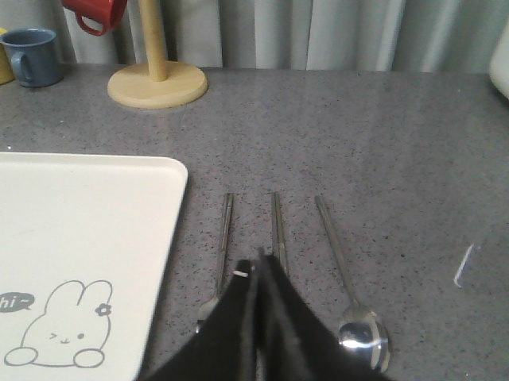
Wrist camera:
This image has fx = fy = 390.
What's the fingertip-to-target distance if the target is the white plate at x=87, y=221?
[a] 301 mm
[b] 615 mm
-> a
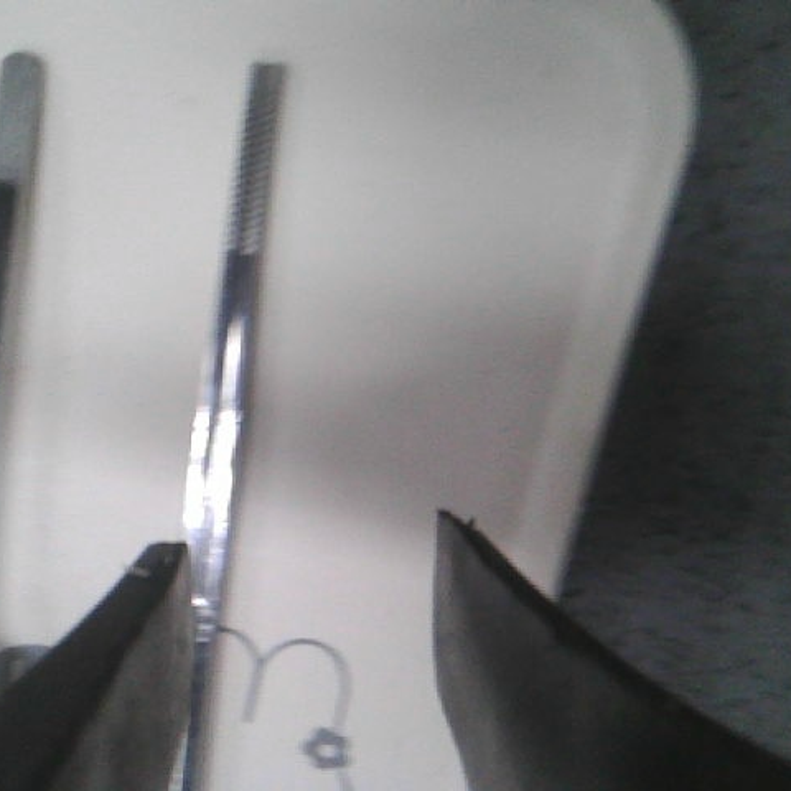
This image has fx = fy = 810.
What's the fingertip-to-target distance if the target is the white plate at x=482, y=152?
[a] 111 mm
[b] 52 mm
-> a
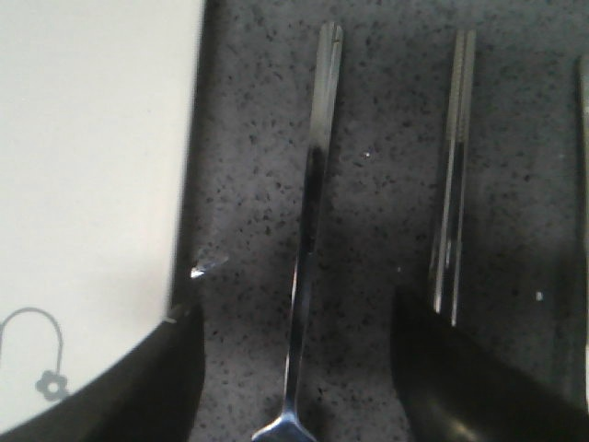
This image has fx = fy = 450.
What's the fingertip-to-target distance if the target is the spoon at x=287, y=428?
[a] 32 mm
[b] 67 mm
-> b
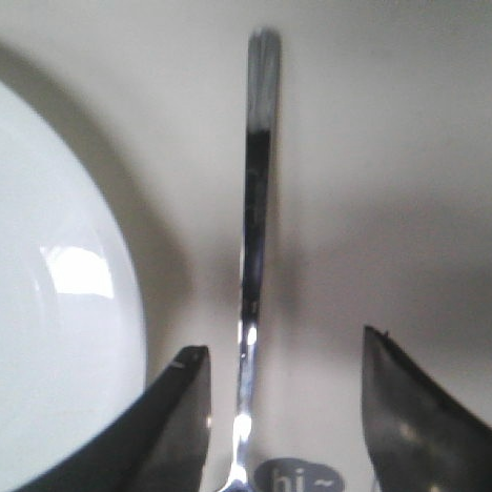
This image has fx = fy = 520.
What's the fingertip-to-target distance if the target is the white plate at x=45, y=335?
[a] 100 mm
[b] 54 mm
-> a
